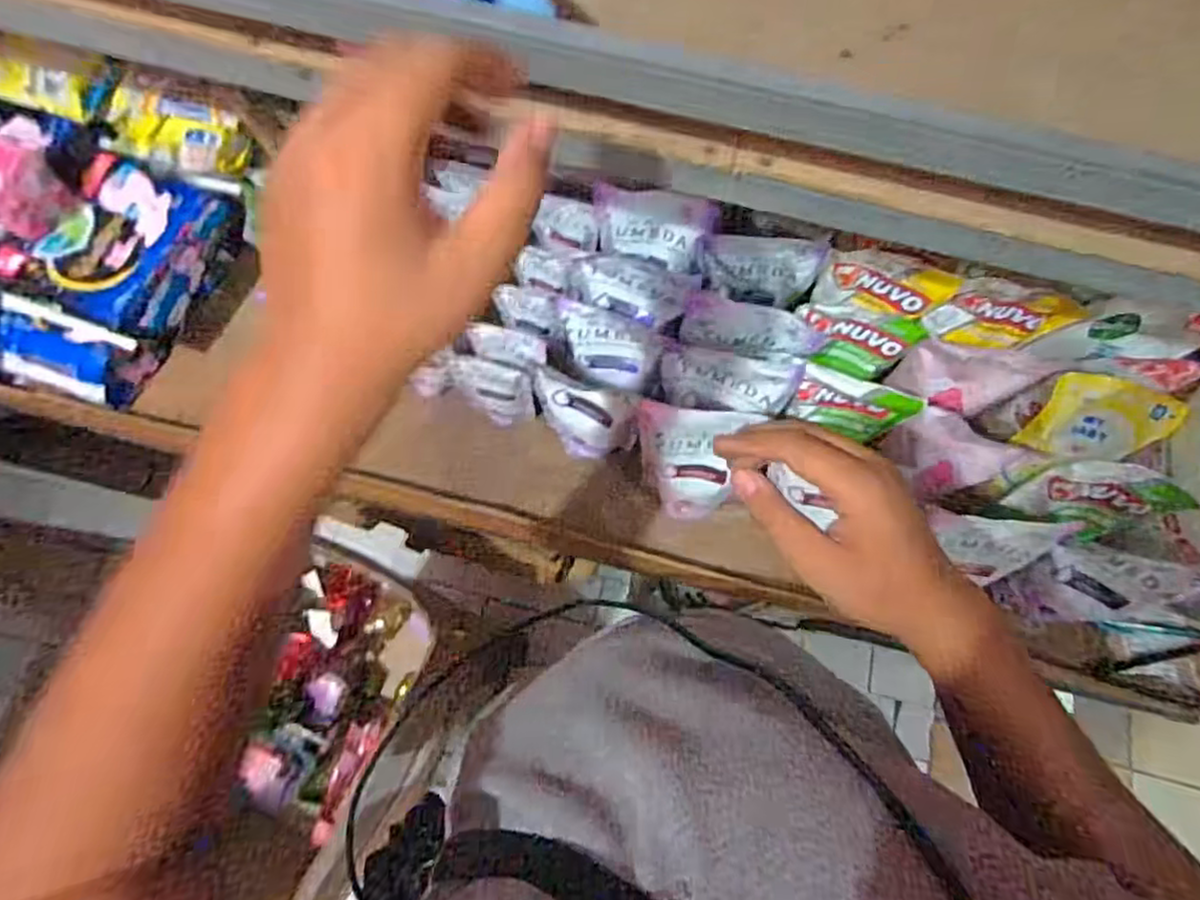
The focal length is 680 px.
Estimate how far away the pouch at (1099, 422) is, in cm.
67.5
